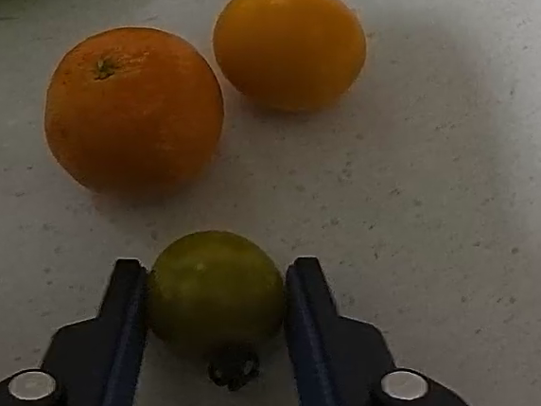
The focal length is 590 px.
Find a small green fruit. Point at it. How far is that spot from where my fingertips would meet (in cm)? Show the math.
Where the fingertips would meet: pixel (219, 278), depth ≈ 12.9 cm
Small green fruit: pixel (218, 287), depth ≈ 10.9 cm
Ahead = object depth − fingertip depth = 10.9 − 12.9 = -2.0 cm
Right of the fingertips ≈ -0.1 cm
Down from the fingertips ≈ -0.4 cm
Total distance = √(ahead² + right² + down²) = √((-2.0)² + (-0.1)² + (-0.4)²) = 2.0 cm
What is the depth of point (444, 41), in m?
0.161
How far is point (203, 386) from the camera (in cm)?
12.1
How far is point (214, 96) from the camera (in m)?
0.133
